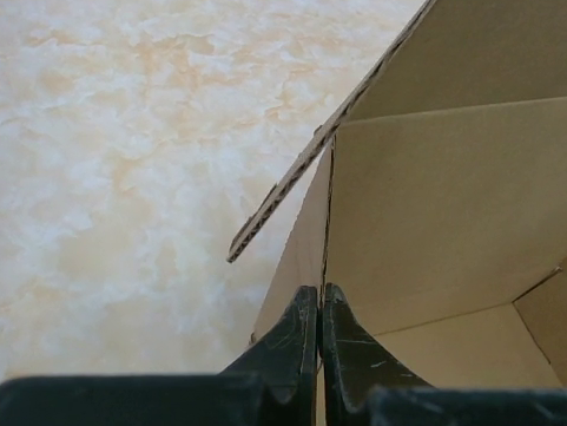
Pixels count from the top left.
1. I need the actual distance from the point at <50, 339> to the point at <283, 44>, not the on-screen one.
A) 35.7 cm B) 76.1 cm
A
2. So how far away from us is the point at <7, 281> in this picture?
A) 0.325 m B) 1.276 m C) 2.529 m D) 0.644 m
A
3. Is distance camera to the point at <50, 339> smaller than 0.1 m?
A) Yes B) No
B
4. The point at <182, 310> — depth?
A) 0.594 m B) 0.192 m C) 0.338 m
C
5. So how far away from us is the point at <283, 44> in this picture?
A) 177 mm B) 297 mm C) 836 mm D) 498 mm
D
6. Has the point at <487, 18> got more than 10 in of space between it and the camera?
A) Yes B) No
B
